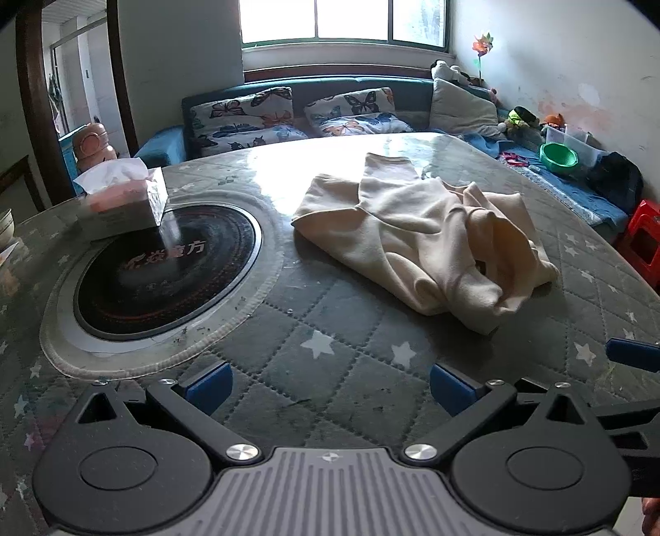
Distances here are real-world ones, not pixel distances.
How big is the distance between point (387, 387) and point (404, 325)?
2.17 inches

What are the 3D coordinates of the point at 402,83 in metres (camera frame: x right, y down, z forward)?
(0.482, -1.410, 1.704)

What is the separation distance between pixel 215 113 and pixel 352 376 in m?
1.76

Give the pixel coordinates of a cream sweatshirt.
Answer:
(424, 235)

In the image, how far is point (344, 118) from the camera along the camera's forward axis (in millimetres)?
1614

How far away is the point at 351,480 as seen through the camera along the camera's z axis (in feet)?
0.17

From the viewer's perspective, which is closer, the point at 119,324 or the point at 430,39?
the point at 119,324

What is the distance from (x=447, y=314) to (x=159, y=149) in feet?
4.52

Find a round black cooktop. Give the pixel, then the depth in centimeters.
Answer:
(165, 263), 29.2 centimeters

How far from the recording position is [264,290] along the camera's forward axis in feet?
0.83

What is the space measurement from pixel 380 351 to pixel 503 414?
0.13 metres

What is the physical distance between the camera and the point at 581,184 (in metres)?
1.25

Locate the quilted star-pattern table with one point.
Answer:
[330, 350]

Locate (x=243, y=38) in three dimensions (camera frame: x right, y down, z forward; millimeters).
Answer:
(-736, -2096, 1819)

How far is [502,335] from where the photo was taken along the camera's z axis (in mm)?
211

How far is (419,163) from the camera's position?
0.47 meters

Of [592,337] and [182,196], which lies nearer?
[592,337]

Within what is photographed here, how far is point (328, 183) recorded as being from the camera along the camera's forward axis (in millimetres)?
372

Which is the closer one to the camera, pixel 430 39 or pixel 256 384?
pixel 256 384

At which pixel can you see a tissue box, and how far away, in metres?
[124, 198], 0.309 metres

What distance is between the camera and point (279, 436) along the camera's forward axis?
162mm
